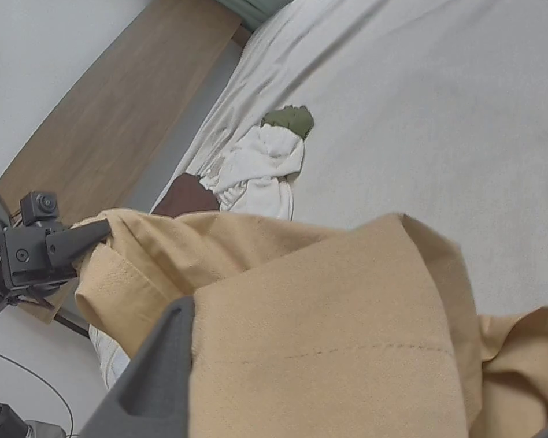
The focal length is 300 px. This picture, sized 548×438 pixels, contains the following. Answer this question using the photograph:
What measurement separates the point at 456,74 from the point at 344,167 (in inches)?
7.17

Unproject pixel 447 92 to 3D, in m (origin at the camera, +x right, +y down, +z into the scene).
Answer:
(0.208, -0.132, 0.316)

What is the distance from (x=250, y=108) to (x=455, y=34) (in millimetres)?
538

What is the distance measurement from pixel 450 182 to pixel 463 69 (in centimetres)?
14.7

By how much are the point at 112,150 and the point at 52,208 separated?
0.772 m

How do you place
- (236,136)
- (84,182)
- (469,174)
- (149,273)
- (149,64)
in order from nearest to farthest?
(149,273)
(469,174)
(236,136)
(84,182)
(149,64)

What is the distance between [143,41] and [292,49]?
64.3 cm

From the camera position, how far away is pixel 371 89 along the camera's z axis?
428 mm

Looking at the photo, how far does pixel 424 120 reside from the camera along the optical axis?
0.330 metres

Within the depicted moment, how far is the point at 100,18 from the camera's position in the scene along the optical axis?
90.2 cm

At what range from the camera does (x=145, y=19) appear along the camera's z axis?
964 mm

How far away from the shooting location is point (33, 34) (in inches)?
28.99

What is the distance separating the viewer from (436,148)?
1.002ft

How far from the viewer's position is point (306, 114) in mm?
510

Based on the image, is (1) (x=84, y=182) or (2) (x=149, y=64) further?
(2) (x=149, y=64)

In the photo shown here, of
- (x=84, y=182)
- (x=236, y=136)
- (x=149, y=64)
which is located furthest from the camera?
(x=149, y=64)

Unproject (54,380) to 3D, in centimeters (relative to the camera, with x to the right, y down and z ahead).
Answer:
(-70.3, 61.3, 83.2)

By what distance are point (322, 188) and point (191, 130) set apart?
859 millimetres

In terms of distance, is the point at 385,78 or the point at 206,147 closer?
the point at 385,78

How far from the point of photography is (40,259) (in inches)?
8.09

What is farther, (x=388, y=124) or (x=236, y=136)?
(x=236, y=136)

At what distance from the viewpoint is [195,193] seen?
0.626m

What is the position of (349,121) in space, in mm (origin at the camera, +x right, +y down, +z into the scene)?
(117, -140, 438)
